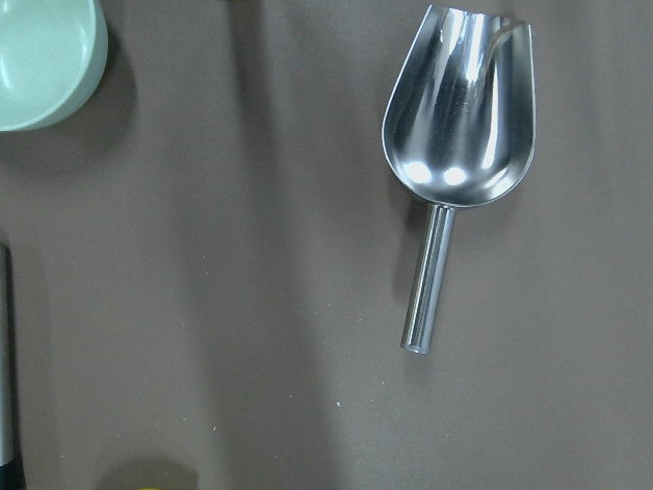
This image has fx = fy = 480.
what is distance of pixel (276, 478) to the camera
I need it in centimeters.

About 36.6 cm.

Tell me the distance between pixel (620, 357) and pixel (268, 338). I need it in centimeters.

It's about 25.3 cm.

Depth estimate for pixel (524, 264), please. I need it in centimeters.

The camera is 34.5 cm from pixel (524, 264).

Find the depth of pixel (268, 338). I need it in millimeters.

It's roughly 362 mm from the lens.

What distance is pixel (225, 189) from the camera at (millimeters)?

Roughly 360 mm from the viewpoint.

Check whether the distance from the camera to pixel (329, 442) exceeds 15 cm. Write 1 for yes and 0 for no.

1

